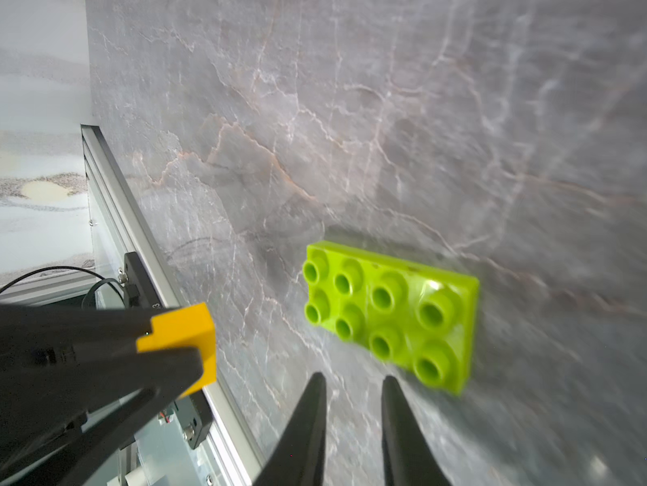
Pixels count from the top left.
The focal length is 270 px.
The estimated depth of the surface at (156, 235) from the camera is 28.1 centimetres.
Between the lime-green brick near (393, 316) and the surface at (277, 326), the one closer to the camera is the lime-green brick near (393, 316).
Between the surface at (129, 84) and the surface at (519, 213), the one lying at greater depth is the surface at (129, 84).
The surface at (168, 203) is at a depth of 23.8 centimetres.
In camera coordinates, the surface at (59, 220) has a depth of 53.0 centimetres.
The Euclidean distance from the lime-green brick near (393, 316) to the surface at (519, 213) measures 4.5 centimetres.
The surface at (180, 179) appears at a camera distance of 21.1 centimetres.
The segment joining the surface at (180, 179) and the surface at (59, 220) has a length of 47.7 centimetres.
